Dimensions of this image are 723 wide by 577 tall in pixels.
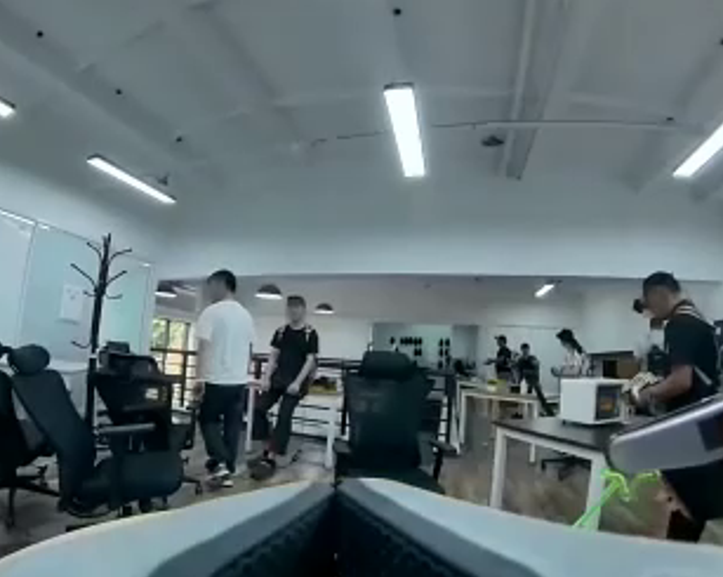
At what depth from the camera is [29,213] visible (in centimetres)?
313.5

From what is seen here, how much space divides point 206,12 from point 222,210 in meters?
3.061

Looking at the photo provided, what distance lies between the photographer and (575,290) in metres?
5.101

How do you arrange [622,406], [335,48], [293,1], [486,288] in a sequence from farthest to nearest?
1. [486,288]
2. [335,48]
3. [293,1]
4. [622,406]

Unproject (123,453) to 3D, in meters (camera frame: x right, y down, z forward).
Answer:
(-0.992, 0.686, 1.214)

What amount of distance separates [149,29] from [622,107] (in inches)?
172.15

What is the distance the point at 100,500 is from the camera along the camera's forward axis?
3.828 feet

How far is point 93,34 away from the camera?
2330mm

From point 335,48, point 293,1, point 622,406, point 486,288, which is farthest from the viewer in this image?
point 486,288

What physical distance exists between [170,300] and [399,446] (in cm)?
475.4

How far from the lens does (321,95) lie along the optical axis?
342.7 cm

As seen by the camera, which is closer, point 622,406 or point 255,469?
point 622,406

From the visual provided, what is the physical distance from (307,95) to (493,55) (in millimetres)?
1829

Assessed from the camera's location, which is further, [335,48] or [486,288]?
[486,288]

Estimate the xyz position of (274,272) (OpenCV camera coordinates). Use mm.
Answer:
(-1180, -232, 4732)

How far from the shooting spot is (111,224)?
428.4cm

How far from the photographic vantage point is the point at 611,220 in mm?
3881

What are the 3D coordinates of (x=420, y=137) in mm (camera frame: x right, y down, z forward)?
(468, -1185, 2691)

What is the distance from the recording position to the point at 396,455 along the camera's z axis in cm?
198.2

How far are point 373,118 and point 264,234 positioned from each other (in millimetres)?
2162

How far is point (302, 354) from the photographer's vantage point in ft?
10.750

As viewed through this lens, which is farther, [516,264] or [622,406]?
[516,264]

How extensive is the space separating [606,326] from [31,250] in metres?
7.936
